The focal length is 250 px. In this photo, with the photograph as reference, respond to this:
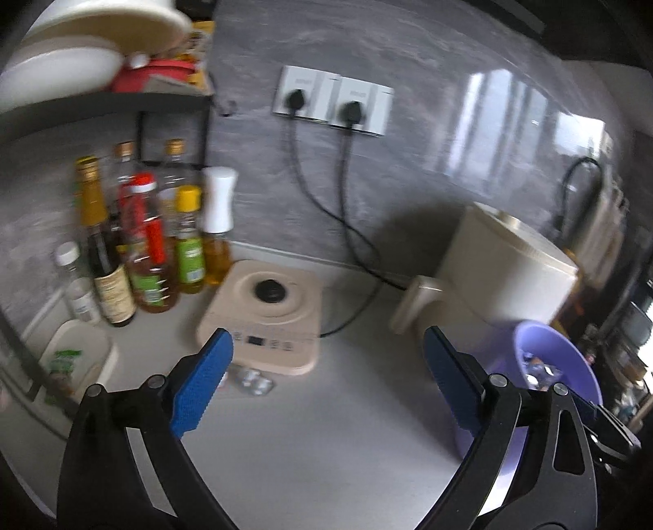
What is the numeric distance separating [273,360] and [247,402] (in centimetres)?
6.6

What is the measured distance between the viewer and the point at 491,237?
27.6 centimetres

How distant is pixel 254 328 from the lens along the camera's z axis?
13.26 inches

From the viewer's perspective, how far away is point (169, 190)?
323 millimetres

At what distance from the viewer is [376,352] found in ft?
1.248

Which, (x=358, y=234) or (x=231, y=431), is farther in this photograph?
(x=358, y=234)

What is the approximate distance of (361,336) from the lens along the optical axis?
0.406 meters

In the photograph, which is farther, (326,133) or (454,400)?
(326,133)

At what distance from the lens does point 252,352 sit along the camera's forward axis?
0.993ft

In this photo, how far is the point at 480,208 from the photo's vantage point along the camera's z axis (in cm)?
31.7

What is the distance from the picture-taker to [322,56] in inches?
11.76

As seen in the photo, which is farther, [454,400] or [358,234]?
[358,234]

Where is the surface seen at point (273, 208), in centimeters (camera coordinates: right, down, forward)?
(-9.4, -9.6, 43.8)

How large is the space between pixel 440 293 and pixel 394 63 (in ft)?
1.234

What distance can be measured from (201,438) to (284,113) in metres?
0.463

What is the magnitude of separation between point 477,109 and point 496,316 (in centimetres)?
35.1

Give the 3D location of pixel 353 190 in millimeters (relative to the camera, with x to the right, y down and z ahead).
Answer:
(48, -122, 419)

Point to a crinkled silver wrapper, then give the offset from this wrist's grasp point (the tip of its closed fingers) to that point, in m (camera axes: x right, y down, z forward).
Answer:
(253,381), offset (-0.088, 0.112, 0.142)
